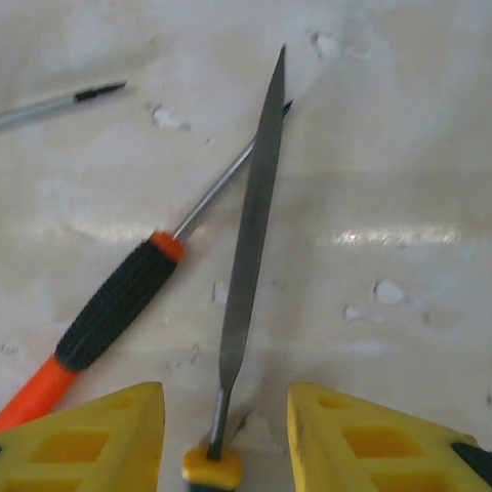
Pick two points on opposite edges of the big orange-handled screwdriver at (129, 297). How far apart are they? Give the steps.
Physical size ≈ 1.3 cm
Endpoints: (107, 278), (142, 308)
Size in pixels = √((142 - 107)² + (308 - 278)²) = 46 px
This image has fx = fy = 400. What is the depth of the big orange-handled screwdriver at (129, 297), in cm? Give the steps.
Depth = focal length × physical size / size in pixels = 400 × 1.3 / 46 = 11.3 cm
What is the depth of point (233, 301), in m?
0.12
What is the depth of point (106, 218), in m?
0.12
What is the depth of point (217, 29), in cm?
11.6
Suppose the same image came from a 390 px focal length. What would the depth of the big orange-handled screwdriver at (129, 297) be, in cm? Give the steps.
Depth = focal length × physical size / size in pixels = 390 × 1.3 / 46 = 11.0 cm
